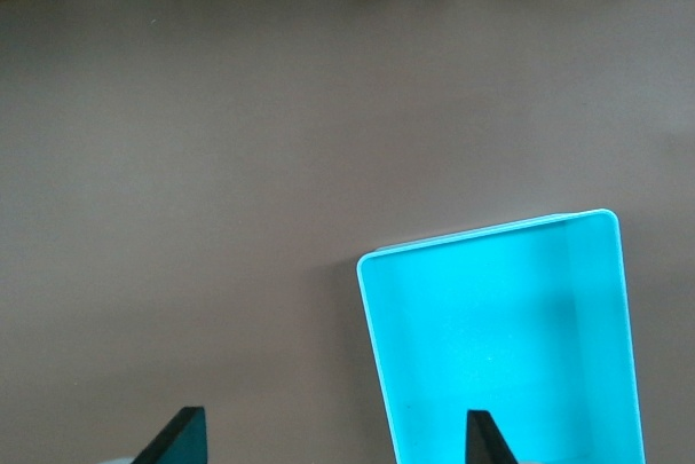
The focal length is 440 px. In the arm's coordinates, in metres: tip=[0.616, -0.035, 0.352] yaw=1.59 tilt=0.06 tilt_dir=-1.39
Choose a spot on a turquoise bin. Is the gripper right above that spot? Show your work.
Turquoise bin: pixel (502, 320)
Going straight down, the gripper lands at: (373, 276)
Gap right in the image ≈ 0.148 m
Gap up in the image ≈ -0.059 m
Image right, in the arm's axes = (cos(yaw), sin(yaw)) = (cos(1.59), sin(1.59)) = (-0.019, 1.000)
Image up, in the arm's axes = (-sin(yaw), cos(yaw)) = (-1.000, -0.019)
Move = gap right * image right + gap up * image up = 0.148 * (-0.019, 1.000) + (-0.059) * (-1.000, -0.019) = (0.056, 0.149) m
Target = tip + move = (0.616, -0.035) + (0.056, 0.149) = (0.672, 0.114) m
Distance to move = sqrt(0.056^2 + 0.149^2) = 0.159 m
Lined up (within 0.02 m)? 0.159 >= 0.02, so no
